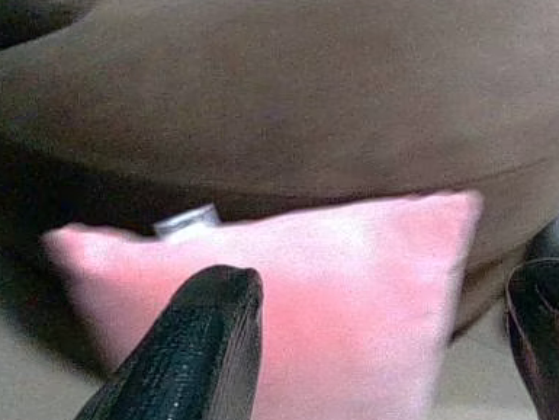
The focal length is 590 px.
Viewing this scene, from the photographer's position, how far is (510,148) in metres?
0.491

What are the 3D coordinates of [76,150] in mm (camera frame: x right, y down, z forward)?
(-149, -44, 454)

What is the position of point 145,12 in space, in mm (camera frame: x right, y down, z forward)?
(-118, -176, 546)

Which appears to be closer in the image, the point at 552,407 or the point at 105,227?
the point at 552,407

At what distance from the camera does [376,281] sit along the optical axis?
15.29 inches

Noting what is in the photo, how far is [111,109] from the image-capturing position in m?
0.457

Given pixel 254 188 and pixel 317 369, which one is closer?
pixel 317 369

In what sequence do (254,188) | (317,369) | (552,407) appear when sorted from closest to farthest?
(552,407)
(317,369)
(254,188)

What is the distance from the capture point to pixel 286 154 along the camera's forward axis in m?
0.438

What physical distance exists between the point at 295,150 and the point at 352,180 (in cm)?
4.8

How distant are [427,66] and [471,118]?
0.195 feet

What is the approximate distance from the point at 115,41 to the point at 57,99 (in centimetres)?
7.4

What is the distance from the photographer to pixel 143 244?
390 mm

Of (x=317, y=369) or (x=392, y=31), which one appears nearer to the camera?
(x=317, y=369)

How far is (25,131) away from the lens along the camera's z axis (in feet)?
1.547

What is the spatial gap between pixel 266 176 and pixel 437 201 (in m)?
0.126

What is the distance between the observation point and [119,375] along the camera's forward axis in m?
0.069

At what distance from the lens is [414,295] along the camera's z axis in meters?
0.394

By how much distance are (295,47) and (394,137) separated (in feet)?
0.381

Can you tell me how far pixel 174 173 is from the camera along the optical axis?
17.18 inches

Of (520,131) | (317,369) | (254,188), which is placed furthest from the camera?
(520,131)

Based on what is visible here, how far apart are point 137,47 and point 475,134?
0.939ft

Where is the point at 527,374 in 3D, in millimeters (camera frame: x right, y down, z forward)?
(42, 28, 95)
